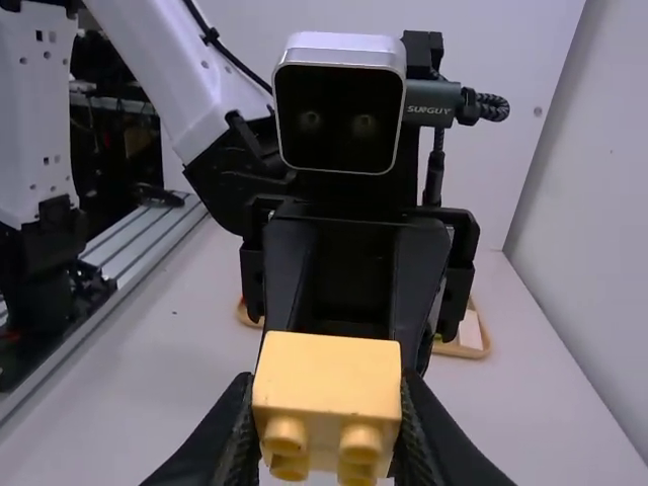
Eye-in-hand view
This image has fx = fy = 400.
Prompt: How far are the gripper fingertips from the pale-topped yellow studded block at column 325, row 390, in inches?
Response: 0.4 in

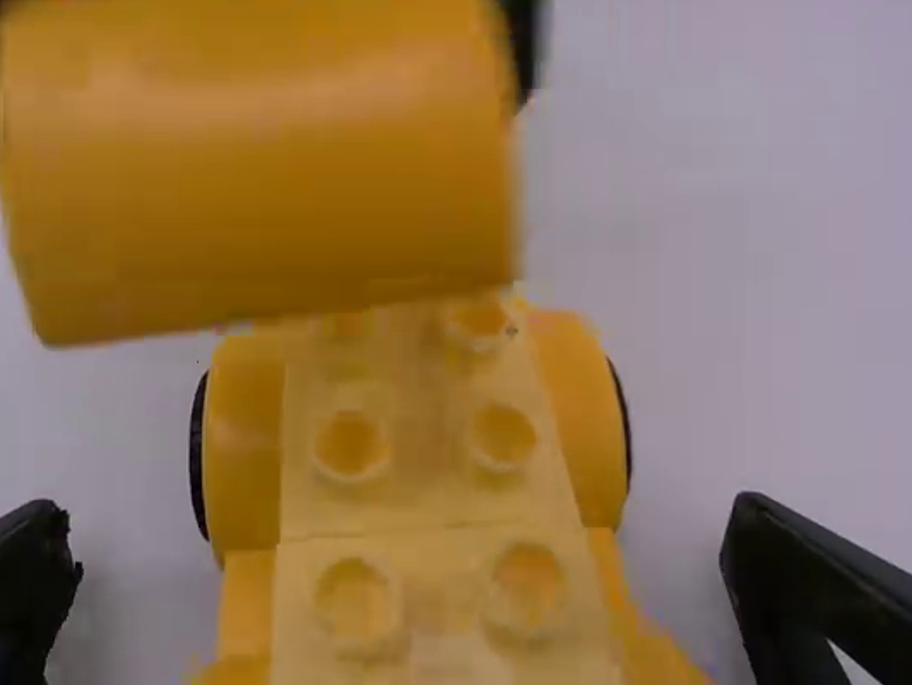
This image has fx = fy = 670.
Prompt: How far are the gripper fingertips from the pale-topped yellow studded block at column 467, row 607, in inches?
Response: 1.4 in

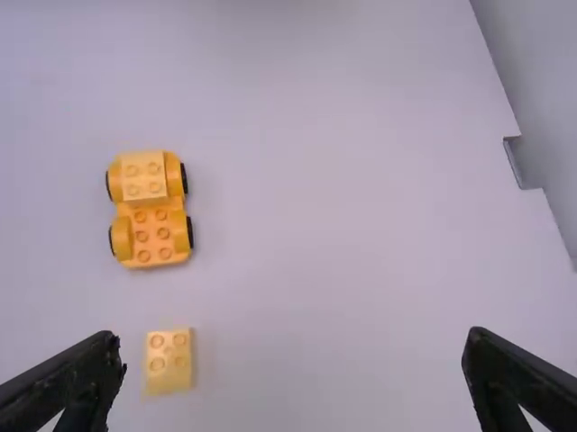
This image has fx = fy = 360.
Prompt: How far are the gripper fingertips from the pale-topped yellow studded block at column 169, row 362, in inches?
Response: 7.6 in

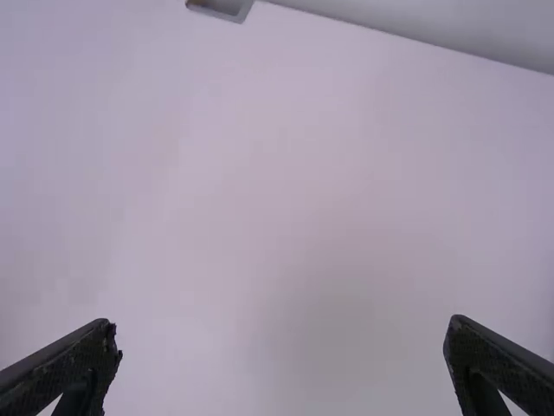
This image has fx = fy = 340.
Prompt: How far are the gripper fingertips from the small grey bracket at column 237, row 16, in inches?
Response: 12.9 in

